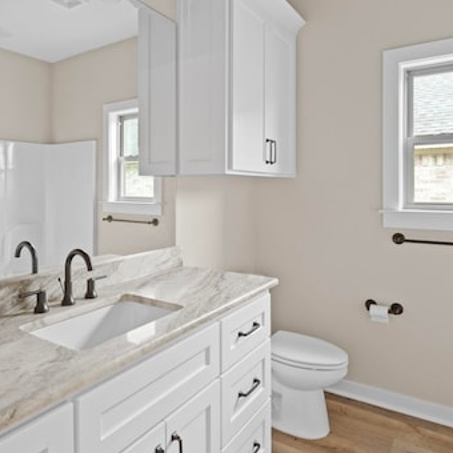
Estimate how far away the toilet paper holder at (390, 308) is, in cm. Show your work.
Edge pixels: (364, 304), (403, 310)
Physical size ≈ 23.0 cm
Size in the image = √((403 - 364)² + (310 - 304)²) = 39 px
Focal length ≈ 380 px
Depth = focal length · physical size / size in the image = 380 · 23.0 / 39 = 224.1 cm
